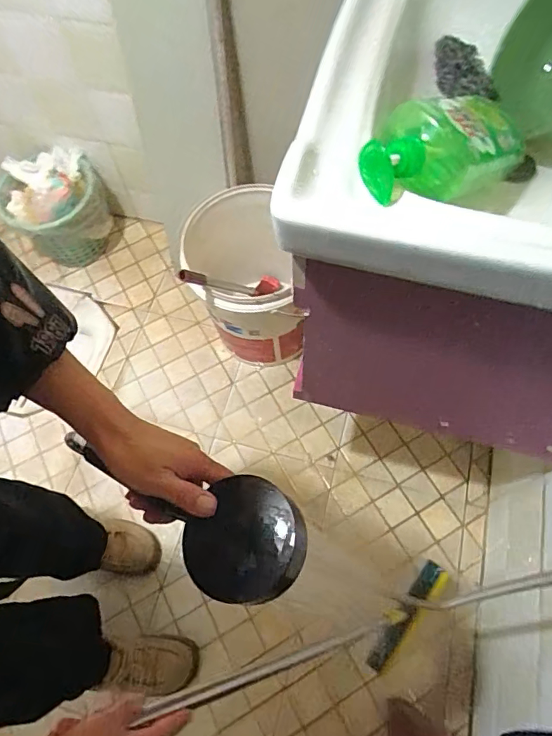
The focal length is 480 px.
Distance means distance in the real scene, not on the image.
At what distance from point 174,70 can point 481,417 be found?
0.97 meters

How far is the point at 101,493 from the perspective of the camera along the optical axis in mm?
1143

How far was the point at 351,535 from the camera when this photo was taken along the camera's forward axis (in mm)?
1081

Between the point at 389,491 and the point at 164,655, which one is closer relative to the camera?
the point at 164,655

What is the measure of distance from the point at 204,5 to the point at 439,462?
1.09 metres

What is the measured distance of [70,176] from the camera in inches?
51.93

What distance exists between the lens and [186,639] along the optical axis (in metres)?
0.95

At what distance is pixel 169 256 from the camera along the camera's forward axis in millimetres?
1488

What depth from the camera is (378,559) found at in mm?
1051

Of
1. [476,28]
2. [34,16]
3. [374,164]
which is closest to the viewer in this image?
[374,164]

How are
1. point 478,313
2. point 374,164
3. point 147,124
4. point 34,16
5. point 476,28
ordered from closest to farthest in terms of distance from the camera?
1. point 374,164
2. point 478,313
3. point 476,28
4. point 34,16
5. point 147,124

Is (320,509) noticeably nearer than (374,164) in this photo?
No

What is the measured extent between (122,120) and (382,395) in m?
0.95

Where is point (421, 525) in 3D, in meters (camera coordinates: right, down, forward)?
(0.325, 0.351, 1.067)

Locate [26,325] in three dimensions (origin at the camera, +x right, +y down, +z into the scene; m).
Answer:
(-0.174, -0.030, 0.334)

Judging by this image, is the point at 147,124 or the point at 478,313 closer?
the point at 478,313

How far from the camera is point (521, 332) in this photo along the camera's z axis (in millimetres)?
495

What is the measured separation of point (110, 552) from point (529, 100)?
3.594 ft

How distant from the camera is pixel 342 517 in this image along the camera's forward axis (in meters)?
1.10

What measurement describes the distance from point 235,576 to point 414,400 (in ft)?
1.44

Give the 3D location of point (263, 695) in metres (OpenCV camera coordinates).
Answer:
(-0.024, 0.642, 0.937)

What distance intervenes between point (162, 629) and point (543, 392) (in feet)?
2.81

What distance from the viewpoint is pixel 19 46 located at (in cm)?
109.3
